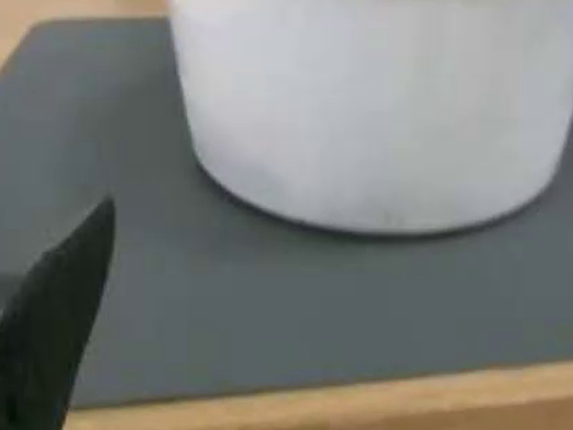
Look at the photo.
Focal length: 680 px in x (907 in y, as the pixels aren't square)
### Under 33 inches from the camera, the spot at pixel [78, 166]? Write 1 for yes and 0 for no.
1

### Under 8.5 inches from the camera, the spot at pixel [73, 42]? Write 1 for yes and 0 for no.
0

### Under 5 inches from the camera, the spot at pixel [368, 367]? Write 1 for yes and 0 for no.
0

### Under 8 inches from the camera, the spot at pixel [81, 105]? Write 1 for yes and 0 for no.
0

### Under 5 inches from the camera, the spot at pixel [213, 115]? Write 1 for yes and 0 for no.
0

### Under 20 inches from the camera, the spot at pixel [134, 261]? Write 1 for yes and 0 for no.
1

